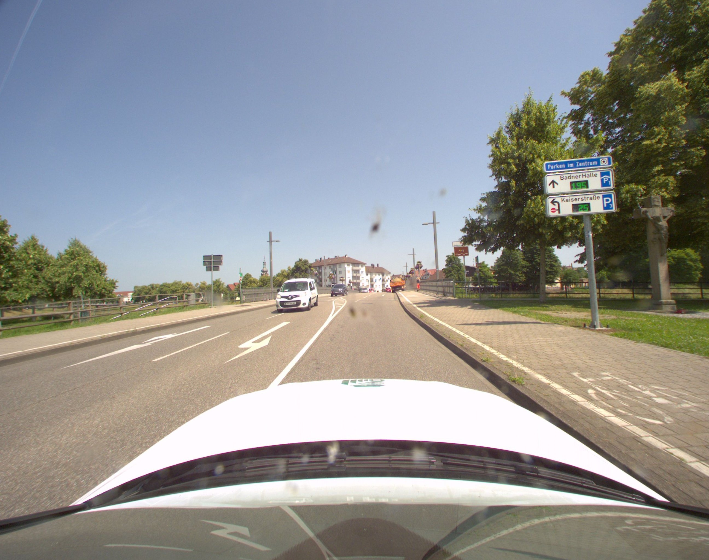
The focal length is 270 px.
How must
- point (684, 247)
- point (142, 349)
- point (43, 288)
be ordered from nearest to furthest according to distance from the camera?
point (142, 349) → point (684, 247) → point (43, 288)

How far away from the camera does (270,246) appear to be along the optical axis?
90.0ft

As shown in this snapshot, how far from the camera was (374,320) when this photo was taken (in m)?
9.67

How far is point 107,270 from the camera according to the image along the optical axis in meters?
30.3

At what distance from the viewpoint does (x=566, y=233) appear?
971 centimetres

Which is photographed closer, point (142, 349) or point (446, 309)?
point (142, 349)

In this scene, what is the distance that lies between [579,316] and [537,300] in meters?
6.50

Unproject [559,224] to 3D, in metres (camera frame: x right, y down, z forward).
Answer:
(7.11, -1.89, 9.44)

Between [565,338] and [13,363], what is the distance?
39.8ft

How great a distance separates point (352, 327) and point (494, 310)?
17.6 feet

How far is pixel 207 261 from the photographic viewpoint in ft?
60.2

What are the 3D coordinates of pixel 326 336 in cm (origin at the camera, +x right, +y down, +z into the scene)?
(-91, 156, 728)

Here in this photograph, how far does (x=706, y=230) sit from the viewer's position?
31.9 ft

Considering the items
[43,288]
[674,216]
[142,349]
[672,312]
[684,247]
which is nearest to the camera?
[142,349]

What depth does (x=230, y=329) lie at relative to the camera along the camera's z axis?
9.02 metres

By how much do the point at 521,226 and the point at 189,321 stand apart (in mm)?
15317

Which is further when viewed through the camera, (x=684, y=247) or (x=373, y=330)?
(x=684, y=247)

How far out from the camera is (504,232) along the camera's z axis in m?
12.7

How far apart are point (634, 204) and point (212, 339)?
15.3 meters

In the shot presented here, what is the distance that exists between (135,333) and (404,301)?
12.8 m

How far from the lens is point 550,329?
6256 mm

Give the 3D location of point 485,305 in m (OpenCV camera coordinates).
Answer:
(5.36, 1.14, 11.31)
